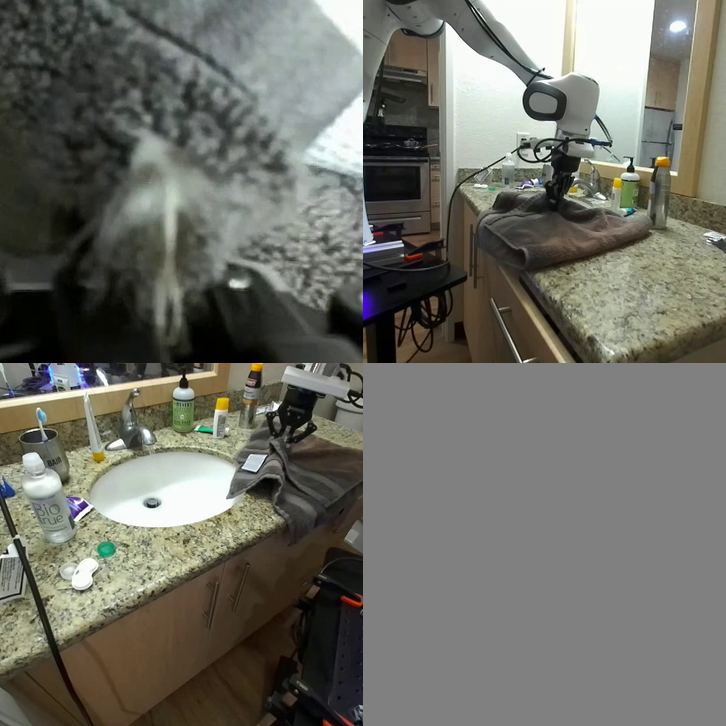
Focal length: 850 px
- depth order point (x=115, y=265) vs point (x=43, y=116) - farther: point (x=43, y=116)
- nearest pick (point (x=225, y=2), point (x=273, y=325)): point (x=273, y=325)
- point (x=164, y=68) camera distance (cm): 14.2
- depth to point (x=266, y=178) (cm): 14.5
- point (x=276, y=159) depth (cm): 14.6
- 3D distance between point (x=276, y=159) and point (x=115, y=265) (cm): 3.6
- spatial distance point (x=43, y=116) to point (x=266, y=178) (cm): 3.8
